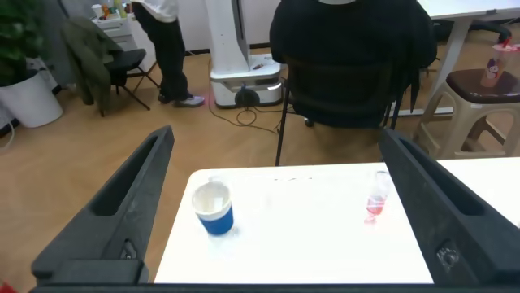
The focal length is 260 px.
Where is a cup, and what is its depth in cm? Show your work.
Location: (212, 196)
Edge pixels: (208, 182), (217, 235)
Apparent size = sqrt((217 - 208)^2 + (235 - 182)^2) = 54 px
Actual size ≈ 10.2 cm
Depth = focal length * actual size / apparent size = 260 * 10.2 / 54 = 49.1 cm
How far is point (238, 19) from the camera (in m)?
1.827
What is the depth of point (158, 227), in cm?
138.4
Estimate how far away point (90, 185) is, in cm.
169.4
